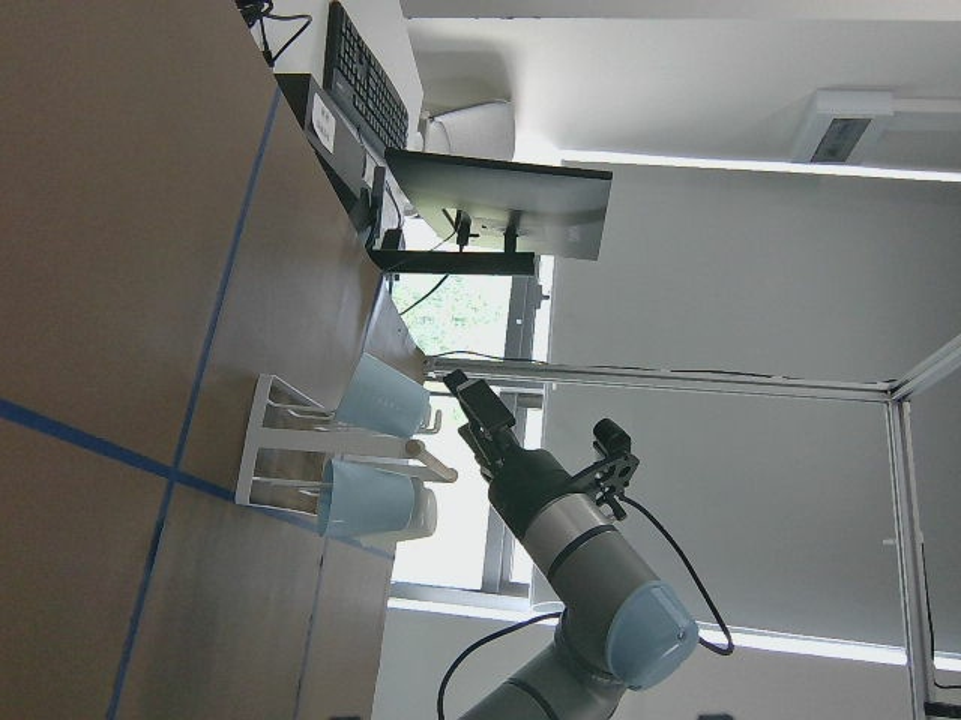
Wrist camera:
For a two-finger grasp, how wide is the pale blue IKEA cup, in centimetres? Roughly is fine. Something like 9cm.
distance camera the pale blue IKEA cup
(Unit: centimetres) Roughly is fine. Its depth is about 70cm.
